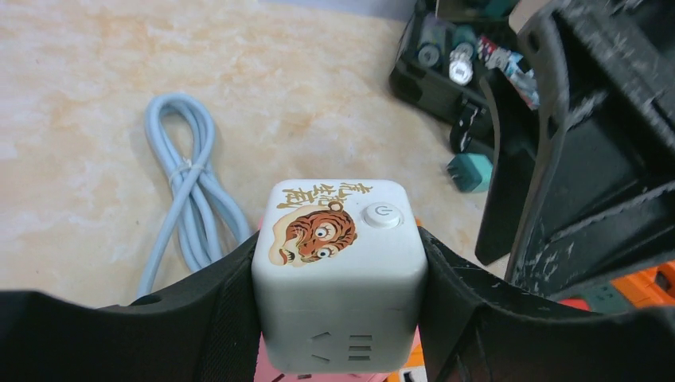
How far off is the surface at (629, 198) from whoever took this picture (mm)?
Around 127 mm.

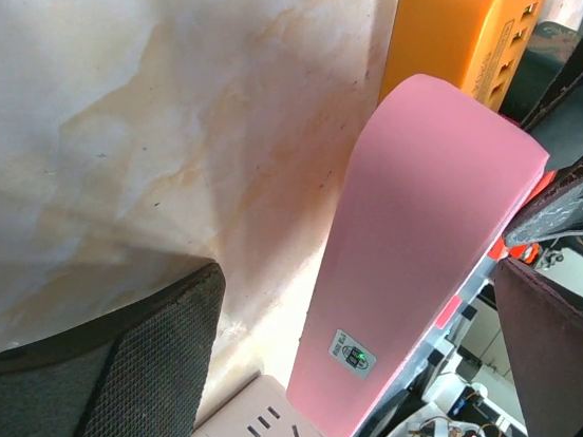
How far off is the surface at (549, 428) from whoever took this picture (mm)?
Around 98 mm.

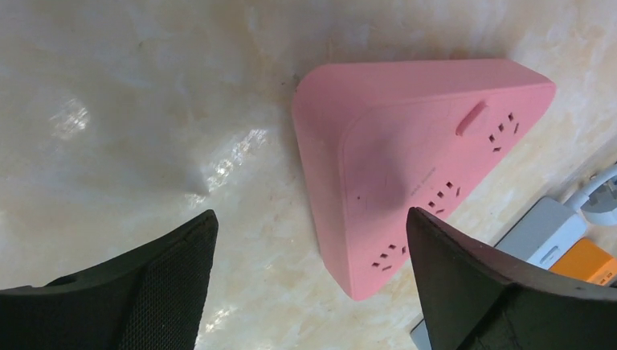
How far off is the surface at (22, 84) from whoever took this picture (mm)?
Around 112 mm.

